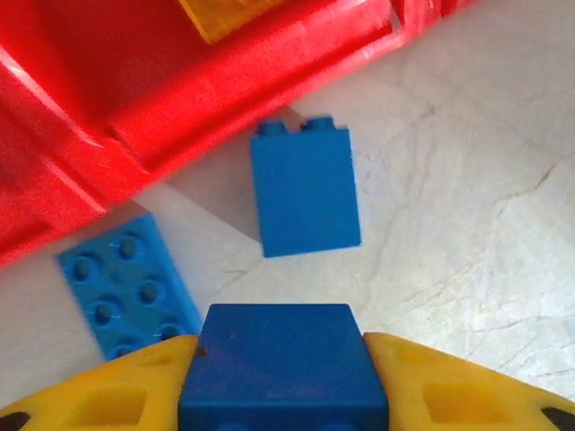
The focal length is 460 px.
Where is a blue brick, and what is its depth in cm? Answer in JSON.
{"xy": [306, 189], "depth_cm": 14.4}
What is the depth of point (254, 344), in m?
0.09
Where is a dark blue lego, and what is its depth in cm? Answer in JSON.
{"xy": [282, 374], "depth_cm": 7.6}
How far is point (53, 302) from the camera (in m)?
0.17
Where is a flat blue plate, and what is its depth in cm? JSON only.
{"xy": [127, 285], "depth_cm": 15.2}
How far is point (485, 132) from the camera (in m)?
0.18
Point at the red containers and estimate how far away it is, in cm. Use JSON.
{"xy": [144, 103], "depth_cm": 12.5}
